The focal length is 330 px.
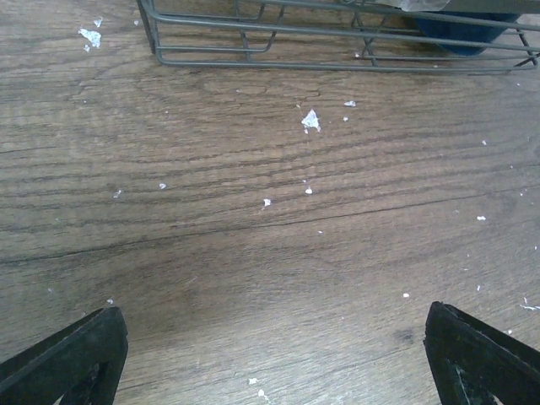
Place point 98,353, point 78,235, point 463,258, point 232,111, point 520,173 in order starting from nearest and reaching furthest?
point 98,353 < point 78,235 < point 232,111 < point 463,258 < point 520,173

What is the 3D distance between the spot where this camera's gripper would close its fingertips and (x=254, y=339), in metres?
0.112

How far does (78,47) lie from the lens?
0.217 metres

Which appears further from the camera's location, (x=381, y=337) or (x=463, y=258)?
(x=463, y=258)

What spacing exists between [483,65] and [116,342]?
41.0 cm

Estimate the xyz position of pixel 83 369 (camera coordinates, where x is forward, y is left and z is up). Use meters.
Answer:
(0.075, 0.043, -0.037)

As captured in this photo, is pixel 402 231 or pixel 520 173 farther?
pixel 520 173

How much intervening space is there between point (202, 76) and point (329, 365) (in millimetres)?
215

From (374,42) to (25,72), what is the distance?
275 mm

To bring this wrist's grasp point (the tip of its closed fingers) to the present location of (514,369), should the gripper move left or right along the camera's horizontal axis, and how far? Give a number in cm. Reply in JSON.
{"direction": "right", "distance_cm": 4.4}

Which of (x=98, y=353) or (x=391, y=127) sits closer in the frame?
(x=98, y=353)

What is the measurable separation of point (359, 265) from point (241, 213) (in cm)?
9.0

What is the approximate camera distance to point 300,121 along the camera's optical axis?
0.830 ft

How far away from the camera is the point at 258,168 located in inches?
9.09

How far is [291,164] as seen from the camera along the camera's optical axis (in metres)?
0.240

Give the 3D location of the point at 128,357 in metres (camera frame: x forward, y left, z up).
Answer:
(0.175, 0.078, -0.081)

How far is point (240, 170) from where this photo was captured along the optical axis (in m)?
0.227

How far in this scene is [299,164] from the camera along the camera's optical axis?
0.792ft

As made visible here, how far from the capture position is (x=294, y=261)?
0.719 ft

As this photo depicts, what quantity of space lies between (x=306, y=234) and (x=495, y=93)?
0.879 ft

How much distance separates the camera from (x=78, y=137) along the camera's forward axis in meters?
0.201

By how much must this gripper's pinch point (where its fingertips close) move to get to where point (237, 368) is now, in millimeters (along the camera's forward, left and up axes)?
(95, 21, -59)

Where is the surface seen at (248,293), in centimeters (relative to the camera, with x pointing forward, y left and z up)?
(20.4, 1.5, -5.4)

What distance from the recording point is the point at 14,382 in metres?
0.057

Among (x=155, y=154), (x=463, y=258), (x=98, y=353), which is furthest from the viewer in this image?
(x=463, y=258)

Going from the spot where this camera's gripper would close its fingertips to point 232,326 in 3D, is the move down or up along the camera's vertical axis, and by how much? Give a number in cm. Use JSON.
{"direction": "down", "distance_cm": 3.7}

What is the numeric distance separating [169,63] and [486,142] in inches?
11.35
